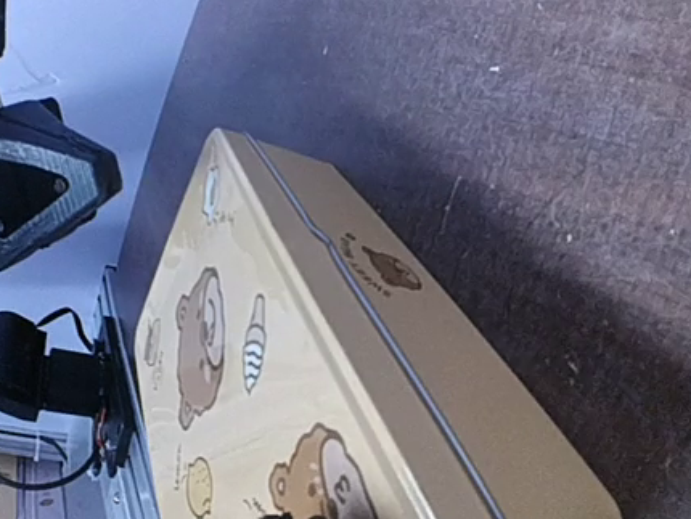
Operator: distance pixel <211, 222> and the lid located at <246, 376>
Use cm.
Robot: 6.8 centimeters
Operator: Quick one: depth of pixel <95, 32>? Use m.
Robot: 0.541 meters
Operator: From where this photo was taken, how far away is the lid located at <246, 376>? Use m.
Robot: 0.138 meters
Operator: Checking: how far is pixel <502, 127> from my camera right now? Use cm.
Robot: 14.9 centimeters
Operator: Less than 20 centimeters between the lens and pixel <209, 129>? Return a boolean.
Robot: False
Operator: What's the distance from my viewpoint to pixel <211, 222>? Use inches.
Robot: 7.3 inches
